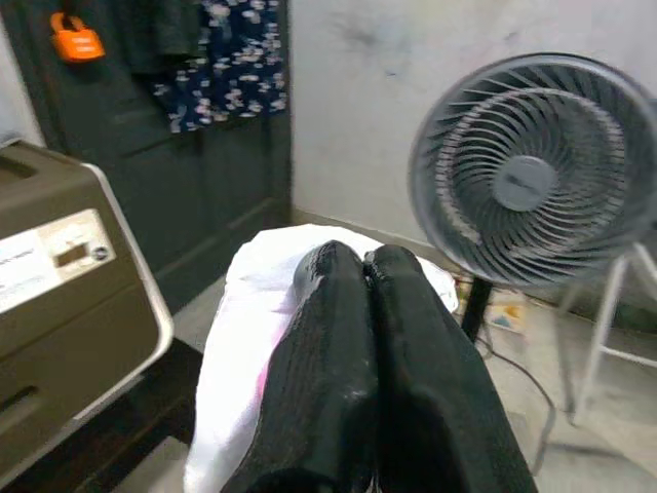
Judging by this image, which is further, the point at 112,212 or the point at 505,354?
the point at 505,354

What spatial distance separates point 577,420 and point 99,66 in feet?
4.042

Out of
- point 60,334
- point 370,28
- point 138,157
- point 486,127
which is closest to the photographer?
point 60,334

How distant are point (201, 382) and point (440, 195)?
0.450m

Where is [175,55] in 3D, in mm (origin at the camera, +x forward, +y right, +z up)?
(826, -305, 369)

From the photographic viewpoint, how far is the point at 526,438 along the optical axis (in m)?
0.879

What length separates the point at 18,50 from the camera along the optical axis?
0.686m

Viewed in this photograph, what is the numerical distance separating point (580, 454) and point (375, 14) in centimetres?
119.0

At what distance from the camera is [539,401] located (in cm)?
95.9

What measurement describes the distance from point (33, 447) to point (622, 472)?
3.222ft

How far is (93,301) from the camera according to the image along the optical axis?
0.373 m

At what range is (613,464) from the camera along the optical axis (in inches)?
32.69

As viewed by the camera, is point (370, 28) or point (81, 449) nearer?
point (81, 449)

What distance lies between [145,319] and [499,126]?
42.2 centimetres

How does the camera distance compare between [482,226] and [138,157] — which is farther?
[138,157]

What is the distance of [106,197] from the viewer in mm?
377

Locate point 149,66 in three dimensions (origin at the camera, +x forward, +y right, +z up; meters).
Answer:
(0.865, -0.373, 0.365)

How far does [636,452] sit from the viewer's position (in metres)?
0.850

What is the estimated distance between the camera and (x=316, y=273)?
83 millimetres

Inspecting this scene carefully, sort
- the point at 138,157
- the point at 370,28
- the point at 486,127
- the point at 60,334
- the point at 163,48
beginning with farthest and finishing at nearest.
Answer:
the point at 370,28 → the point at 138,157 → the point at 163,48 → the point at 486,127 → the point at 60,334

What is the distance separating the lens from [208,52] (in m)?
0.981

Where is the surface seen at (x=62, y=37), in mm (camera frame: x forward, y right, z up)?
(721, -460, 353)

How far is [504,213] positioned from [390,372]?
1.522ft
